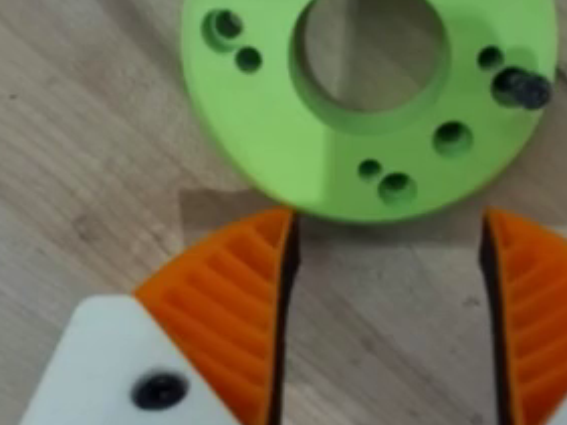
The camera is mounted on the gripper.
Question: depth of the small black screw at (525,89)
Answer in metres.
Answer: 0.165 m.

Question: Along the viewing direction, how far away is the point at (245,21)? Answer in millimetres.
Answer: 168 mm.

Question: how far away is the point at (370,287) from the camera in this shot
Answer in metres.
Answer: 0.221 m.

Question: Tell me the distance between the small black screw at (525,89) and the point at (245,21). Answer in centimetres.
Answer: 6.6 cm.

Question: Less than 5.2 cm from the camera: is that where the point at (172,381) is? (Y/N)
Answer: N.

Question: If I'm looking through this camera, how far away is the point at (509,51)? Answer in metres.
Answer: 0.166 m.

